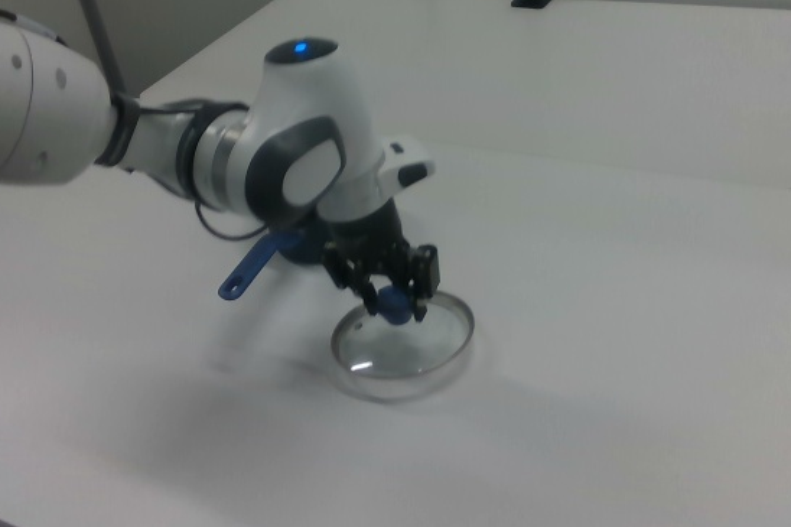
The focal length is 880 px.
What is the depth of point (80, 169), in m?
0.626
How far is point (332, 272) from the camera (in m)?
0.994
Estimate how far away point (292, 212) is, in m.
0.787
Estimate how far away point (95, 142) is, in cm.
62.2
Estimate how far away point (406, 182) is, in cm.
89.2
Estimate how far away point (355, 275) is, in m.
0.973
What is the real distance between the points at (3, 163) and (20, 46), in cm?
7.8
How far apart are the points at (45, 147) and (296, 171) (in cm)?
23.4
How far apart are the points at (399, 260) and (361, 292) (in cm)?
8.5
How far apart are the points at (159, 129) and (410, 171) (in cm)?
24.9
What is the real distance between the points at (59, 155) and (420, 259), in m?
0.423
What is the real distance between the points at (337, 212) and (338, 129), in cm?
9.9
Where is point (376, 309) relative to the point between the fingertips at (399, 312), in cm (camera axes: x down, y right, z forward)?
-0.2, -2.7, 0.9
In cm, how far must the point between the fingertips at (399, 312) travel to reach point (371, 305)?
3.3
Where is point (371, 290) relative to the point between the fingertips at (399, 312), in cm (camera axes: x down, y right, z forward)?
-2.5, -3.2, -0.2
